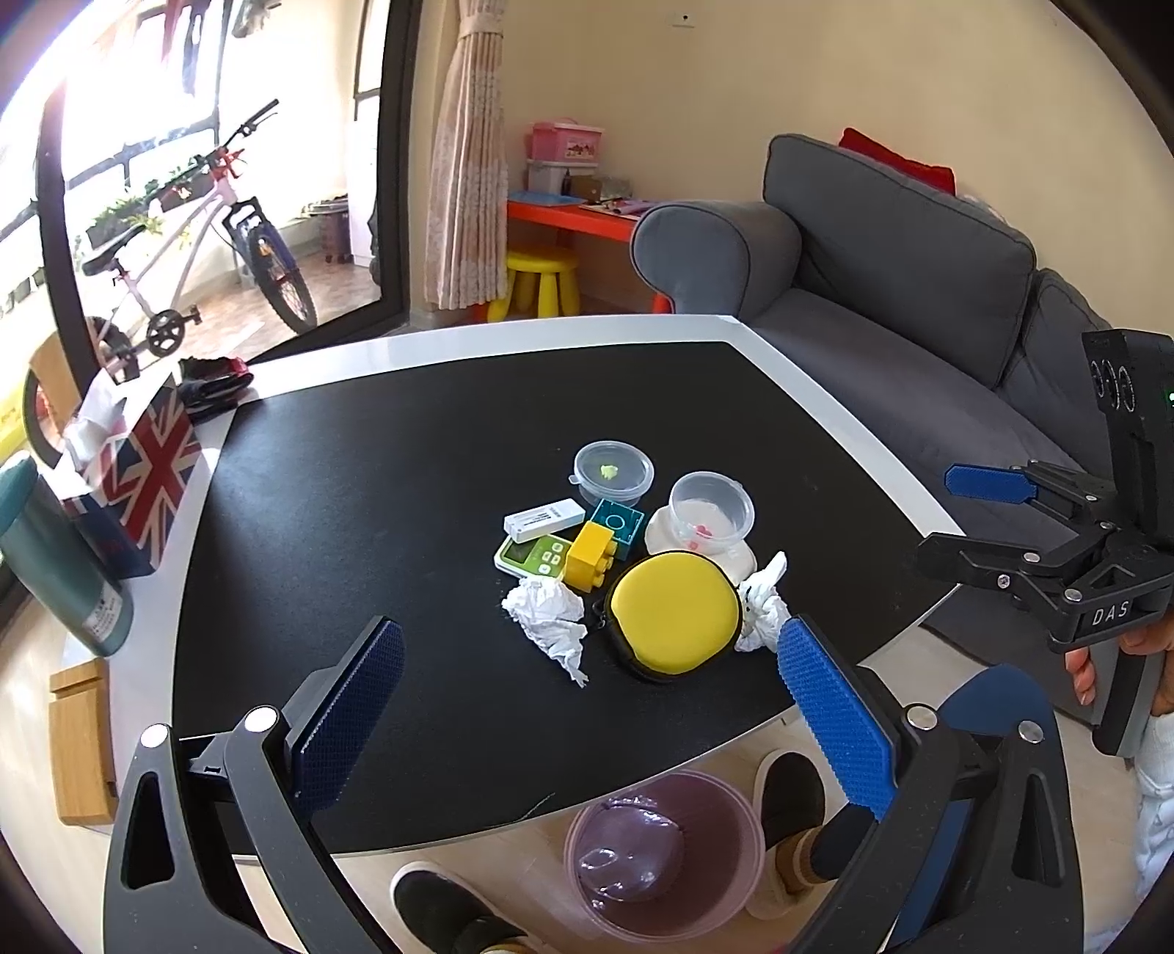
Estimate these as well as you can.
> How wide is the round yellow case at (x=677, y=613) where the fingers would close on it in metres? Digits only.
0.077
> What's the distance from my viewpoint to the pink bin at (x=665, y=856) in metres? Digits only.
0.475
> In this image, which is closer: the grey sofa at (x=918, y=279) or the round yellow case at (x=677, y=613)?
round yellow case
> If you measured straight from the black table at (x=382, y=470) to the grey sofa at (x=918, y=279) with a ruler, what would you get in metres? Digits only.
1.196
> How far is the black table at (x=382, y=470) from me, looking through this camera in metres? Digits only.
0.341
